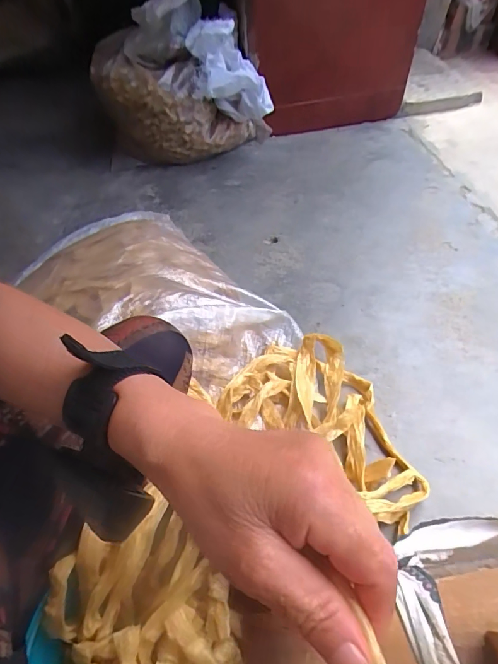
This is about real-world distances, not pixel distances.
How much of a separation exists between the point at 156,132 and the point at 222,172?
0.741ft

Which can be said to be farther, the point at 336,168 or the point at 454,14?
the point at 454,14

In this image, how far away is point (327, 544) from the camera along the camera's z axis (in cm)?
16.1

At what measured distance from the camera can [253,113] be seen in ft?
4.09

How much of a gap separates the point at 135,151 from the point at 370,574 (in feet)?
4.61

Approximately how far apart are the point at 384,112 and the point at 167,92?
793 millimetres

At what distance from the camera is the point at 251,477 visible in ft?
0.56

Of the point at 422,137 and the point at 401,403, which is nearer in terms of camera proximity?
the point at 401,403

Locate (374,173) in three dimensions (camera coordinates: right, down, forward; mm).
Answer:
(389, -491, 1304)

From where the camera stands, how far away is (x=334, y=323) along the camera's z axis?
896 mm

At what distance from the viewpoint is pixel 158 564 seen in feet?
1.33

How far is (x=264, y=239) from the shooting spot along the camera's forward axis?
1.10m

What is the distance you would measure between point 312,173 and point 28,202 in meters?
0.92

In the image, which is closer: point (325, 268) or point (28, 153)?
point (325, 268)

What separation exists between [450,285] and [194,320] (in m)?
0.62

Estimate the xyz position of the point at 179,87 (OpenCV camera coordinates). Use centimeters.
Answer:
(-20.0, -69.7, 118.4)

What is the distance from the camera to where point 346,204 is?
1183 mm

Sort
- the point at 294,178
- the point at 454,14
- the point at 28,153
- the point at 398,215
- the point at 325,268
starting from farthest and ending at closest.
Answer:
1. the point at 454,14
2. the point at 28,153
3. the point at 294,178
4. the point at 398,215
5. the point at 325,268

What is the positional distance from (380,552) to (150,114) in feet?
4.33

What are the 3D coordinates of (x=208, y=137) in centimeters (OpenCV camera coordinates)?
(-12.3, -59.1, 126.2)

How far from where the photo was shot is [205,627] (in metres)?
0.42

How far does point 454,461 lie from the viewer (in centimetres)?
70.8

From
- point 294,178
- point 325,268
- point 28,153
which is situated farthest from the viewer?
point 28,153
